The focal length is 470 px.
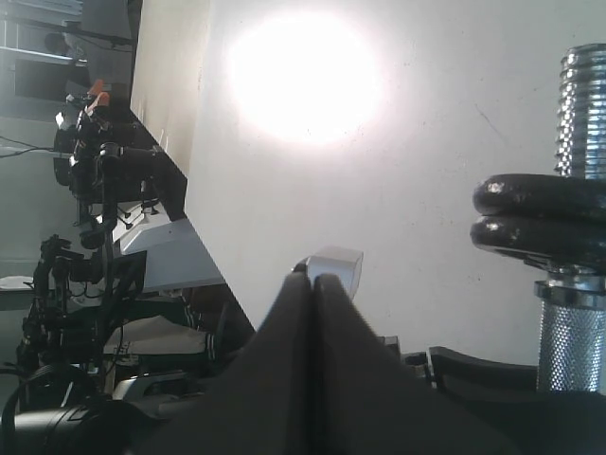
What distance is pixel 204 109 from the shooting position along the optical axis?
1.002m

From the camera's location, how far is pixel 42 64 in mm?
3216

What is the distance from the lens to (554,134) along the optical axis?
0.289m

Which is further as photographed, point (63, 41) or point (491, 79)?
point (63, 41)

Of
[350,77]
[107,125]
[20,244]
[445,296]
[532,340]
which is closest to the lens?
[532,340]

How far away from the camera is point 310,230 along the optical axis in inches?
21.42

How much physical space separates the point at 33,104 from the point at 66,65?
0.348 meters

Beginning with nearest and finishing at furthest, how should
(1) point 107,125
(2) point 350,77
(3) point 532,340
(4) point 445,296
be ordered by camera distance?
(3) point 532,340, (4) point 445,296, (2) point 350,77, (1) point 107,125

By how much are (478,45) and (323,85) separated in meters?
0.231

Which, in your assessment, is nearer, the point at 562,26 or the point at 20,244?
the point at 562,26

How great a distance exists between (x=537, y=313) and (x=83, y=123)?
133.9cm

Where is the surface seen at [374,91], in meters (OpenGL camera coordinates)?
(0.072, 0.113, -0.464)

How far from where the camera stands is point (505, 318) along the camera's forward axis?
30.4 centimetres

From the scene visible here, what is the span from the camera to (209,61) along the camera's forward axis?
99.8cm

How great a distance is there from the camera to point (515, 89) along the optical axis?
0.319 metres

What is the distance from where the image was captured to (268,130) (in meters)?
0.686

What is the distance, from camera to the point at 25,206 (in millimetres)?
3151

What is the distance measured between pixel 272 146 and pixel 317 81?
135mm

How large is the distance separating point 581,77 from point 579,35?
0.411 feet

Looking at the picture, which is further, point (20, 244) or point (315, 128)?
point (20, 244)

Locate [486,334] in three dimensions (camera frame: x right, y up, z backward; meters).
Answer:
(0.124, -0.087, -0.316)

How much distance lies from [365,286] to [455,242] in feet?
0.385

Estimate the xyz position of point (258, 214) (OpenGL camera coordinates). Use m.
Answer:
(-0.066, -0.014, -0.687)
